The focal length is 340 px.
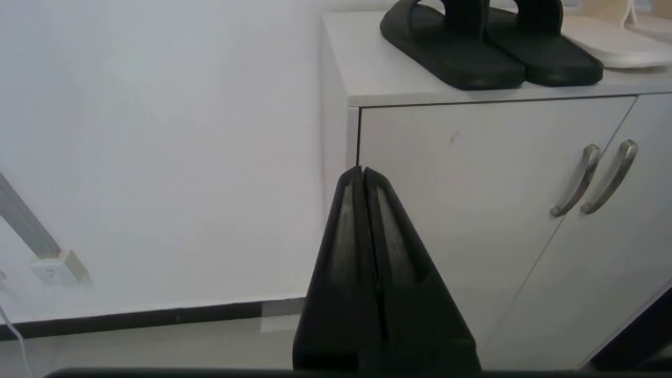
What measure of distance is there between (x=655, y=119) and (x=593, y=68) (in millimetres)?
115

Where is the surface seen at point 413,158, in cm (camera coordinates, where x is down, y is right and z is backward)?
(-3.5, 7.6, -33.2)

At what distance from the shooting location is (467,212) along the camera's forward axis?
0.40 metres

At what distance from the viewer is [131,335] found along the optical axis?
95.4cm

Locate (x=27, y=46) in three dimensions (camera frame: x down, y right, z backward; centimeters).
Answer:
(-22.4, -46.3, -50.9)

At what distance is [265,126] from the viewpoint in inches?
25.00

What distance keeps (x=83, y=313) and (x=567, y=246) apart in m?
1.12

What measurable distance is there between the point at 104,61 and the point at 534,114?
2.003 feet

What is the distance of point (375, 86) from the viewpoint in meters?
0.30

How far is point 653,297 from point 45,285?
131.1 centimetres

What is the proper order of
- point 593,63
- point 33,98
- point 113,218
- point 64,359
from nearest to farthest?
point 593,63, point 33,98, point 113,218, point 64,359

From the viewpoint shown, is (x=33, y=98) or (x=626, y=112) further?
(x=33, y=98)

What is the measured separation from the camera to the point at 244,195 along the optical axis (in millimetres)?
730

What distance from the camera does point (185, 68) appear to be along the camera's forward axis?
557mm

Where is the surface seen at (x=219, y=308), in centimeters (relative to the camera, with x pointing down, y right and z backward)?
(31.8, -32.0, -95.3)

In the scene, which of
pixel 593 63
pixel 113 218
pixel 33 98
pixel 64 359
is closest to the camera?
pixel 593 63

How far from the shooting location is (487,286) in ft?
1.70

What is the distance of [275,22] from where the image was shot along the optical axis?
532mm

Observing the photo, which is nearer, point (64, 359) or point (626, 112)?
point (626, 112)

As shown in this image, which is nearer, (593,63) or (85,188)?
(593,63)

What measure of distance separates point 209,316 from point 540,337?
2.714ft

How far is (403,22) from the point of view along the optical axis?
1.180 ft

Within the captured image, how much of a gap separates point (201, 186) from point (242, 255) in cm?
22.4
